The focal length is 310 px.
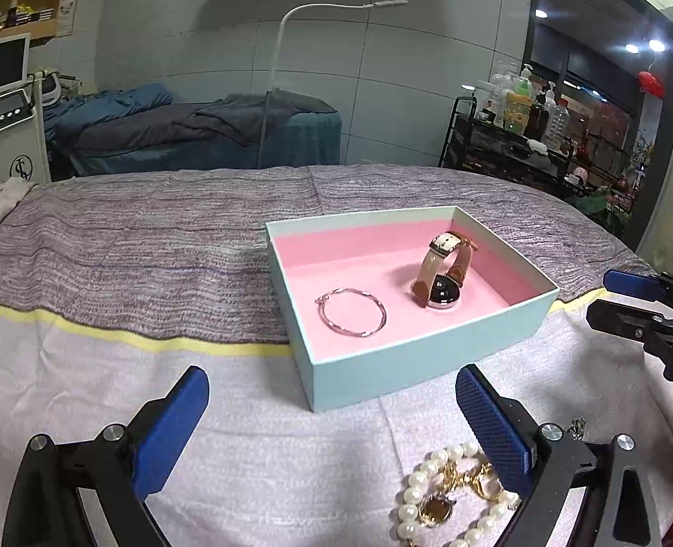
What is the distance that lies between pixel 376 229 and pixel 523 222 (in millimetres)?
277

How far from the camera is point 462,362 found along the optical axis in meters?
0.189

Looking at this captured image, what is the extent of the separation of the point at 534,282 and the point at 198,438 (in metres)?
0.264

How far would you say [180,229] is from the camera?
12.37 inches

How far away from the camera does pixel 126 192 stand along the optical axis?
1.246 ft

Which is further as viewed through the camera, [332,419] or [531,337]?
[531,337]

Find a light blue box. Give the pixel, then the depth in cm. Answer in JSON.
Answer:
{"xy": [421, 356], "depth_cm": 16.3}

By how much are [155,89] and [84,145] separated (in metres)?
0.654

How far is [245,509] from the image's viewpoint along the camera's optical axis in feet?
0.347

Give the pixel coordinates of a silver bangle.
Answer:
(351, 314)

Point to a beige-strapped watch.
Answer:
(441, 281)

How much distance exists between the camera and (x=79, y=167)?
106.5 cm

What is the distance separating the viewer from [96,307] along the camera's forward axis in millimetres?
196

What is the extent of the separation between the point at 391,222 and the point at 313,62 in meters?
1.400

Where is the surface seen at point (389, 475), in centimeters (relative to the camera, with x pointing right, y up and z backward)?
(2.8, -10.4, -13.3)

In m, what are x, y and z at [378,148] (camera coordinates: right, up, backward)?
(0.208, 0.614, -1.416)

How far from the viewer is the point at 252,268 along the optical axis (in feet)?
0.900

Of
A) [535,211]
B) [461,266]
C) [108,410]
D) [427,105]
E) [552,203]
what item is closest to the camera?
[108,410]

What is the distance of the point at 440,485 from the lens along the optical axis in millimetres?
125

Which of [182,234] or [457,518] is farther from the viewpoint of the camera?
[182,234]
